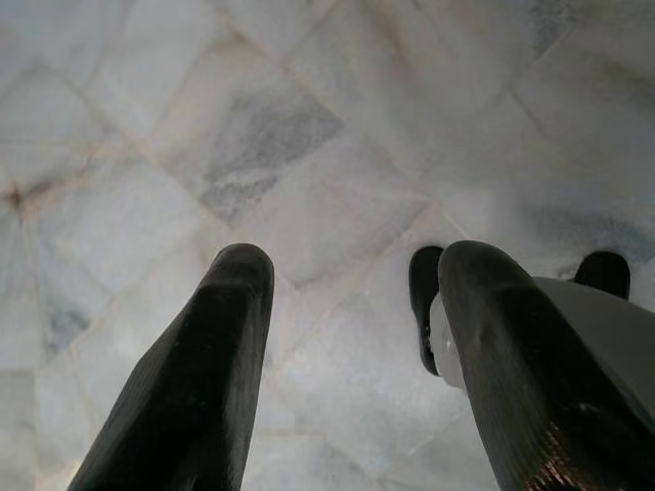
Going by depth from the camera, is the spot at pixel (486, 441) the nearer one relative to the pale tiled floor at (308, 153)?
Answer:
Yes.
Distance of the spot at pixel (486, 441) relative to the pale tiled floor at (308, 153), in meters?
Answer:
0.605 m.
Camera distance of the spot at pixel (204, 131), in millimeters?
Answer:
678 mm.
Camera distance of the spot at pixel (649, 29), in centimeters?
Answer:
57.2 cm.
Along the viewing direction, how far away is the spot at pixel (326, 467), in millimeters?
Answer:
676 mm.
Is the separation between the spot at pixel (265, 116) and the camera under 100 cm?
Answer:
Yes.
